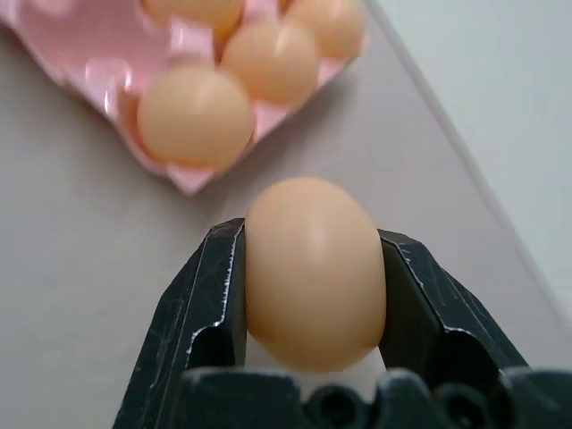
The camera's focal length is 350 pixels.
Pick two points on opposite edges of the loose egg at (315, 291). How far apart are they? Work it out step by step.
Real size ≈ 4.8 cm
Endpoints: (315, 178), (315, 372)
Size in pixels = 372 − 178 = 194 px
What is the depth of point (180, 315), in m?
0.061
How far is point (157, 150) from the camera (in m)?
0.119
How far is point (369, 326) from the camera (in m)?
0.076
